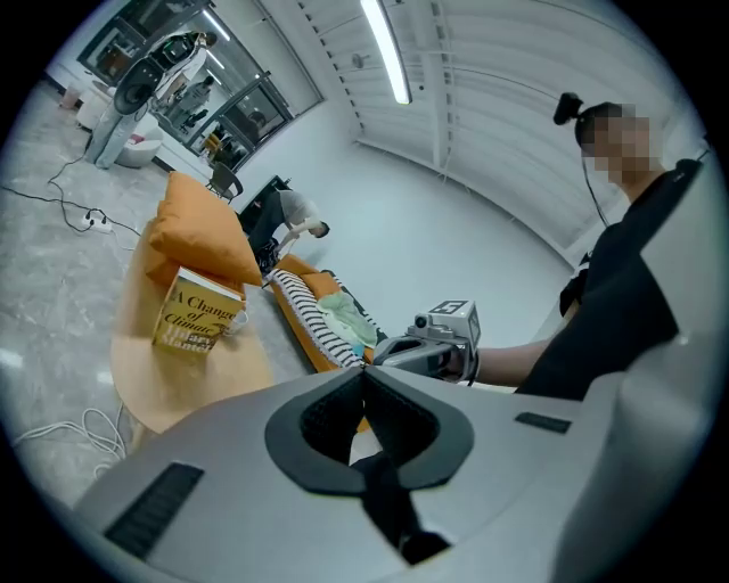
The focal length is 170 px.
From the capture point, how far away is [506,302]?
4.610ft

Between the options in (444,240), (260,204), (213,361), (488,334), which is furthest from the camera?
(260,204)

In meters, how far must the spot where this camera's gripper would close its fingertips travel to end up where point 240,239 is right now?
0.651

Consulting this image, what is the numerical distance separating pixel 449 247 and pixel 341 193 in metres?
1.840

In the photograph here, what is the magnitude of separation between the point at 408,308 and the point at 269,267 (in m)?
1.614

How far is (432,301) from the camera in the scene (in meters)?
1.675

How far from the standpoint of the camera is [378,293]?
1892 millimetres

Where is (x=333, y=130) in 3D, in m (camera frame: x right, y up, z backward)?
(-0.495, 2.666, -2.283)

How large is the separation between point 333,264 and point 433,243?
1253 mm

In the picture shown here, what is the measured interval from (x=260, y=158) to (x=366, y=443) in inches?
145.94

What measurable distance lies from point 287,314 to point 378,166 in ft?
8.378

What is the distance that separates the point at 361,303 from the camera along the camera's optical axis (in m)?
1.929

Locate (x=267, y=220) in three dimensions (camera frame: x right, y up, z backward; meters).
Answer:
(-0.958, 0.681, -1.538)

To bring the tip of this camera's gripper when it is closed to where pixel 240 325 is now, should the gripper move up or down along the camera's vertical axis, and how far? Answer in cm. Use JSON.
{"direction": "down", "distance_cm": 6.6}

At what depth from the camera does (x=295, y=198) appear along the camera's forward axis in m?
1.543

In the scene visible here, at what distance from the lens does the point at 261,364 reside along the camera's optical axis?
1.655ft

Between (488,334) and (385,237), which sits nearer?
(488,334)

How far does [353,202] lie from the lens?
2.374 metres

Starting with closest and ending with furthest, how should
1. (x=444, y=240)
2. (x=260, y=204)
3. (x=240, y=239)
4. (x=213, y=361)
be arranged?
1. (x=213, y=361)
2. (x=240, y=239)
3. (x=444, y=240)
4. (x=260, y=204)

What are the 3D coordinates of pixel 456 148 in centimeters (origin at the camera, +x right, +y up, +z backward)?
(110.4, 164.8, -155.2)

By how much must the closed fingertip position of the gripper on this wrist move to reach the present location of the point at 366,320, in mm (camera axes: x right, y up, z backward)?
(28, -274, -1595)

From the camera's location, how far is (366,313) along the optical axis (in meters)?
1.792

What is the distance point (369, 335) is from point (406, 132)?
2.706m

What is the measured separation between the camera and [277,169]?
2.274m

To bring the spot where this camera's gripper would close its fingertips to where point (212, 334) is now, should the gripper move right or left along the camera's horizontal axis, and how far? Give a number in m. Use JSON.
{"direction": "left", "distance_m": 0.369}

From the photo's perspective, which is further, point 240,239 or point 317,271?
point 317,271

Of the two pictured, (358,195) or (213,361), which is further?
(358,195)
